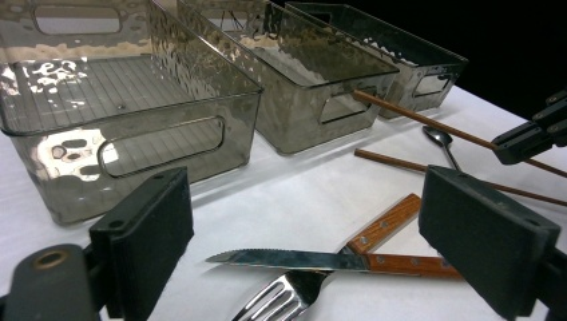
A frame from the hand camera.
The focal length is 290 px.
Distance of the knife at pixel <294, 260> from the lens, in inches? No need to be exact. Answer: 7
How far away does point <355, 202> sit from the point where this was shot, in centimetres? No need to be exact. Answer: 26
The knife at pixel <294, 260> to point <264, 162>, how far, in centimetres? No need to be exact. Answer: 11
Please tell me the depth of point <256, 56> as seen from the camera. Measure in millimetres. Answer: 270
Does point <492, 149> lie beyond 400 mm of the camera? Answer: no
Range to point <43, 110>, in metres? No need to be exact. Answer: 0.27
